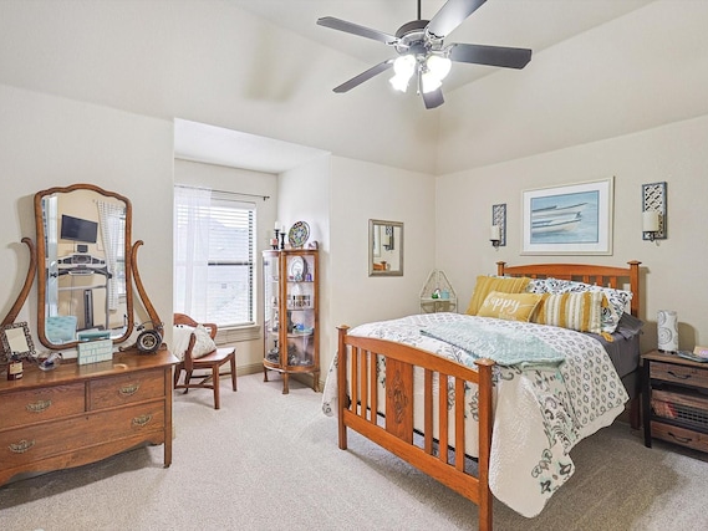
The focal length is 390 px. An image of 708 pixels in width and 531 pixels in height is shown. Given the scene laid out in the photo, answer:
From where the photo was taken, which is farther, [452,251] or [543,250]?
[452,251]

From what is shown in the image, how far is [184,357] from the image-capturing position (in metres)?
3.69

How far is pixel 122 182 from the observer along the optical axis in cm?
287

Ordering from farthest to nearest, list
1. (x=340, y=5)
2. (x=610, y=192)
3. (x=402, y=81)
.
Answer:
(x=610, y=192)
(x=340, y=5)
(x=402, y=81)

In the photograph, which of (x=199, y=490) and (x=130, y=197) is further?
(x=130, y=197)

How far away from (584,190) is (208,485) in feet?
12.6

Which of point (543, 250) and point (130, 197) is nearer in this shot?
point (130, 197)

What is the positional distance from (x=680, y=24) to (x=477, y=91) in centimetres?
161

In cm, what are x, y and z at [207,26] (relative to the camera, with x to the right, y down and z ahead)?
(-101, -165, 270)

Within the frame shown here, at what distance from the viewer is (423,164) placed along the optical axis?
4.69m

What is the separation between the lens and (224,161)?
4299 millimetres

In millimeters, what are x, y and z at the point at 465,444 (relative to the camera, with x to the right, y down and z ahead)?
(585, 932, 1999)

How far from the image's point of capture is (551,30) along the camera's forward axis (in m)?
2.89

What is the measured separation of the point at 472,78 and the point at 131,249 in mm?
3373

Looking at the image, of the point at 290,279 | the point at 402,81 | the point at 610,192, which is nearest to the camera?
the point at 402,81

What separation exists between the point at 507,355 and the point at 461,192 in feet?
9.92

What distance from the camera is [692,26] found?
2.48 metres

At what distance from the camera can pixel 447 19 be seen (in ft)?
5.99

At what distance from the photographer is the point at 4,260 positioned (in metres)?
2.47

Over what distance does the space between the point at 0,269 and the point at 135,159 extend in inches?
42.8

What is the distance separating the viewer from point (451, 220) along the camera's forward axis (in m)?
4.76

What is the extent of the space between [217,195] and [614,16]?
3.98 m

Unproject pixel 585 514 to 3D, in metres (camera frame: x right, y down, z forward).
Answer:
(1.25, 1.34, 2.06)
